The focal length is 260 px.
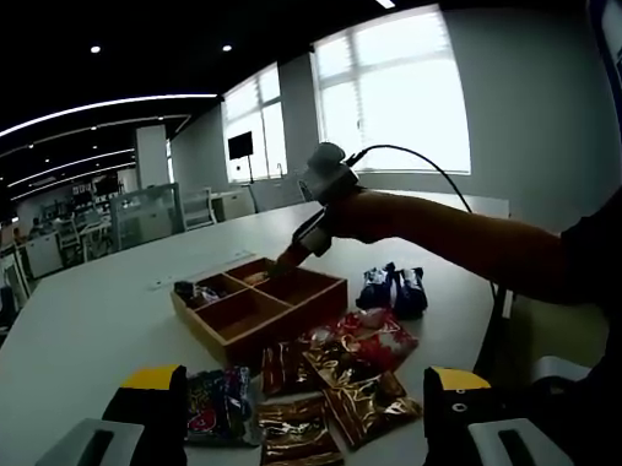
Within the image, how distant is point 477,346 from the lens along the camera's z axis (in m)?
0.242

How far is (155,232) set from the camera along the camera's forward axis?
1.228 meters

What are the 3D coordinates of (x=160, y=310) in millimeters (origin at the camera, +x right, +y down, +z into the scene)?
(-273, 138, 392)

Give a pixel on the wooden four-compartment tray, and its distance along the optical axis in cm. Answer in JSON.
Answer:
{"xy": [259, 302], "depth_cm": 35.8}

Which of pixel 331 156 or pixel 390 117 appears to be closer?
pixel 331 156

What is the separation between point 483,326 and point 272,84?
12.936 ft

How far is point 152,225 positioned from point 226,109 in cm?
386.1

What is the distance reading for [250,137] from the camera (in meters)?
3.392

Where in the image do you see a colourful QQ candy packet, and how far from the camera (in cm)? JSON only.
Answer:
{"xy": [216, 404], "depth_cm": 18.3}

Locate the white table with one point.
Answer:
(77,320)

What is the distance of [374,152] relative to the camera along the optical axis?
258.1 cm

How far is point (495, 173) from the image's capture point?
1.745m

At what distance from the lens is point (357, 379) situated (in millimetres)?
219

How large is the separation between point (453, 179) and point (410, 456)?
235.4 cm

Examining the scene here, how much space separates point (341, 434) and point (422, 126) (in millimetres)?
2519

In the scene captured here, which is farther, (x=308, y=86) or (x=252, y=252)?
(x=308, y=86)

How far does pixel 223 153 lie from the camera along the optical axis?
14.715 feet

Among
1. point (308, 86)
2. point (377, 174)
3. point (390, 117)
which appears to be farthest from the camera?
point (308, 86)

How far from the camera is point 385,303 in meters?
0.338

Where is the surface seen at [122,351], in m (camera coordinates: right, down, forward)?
(-0.277, 0.169, 0.271)
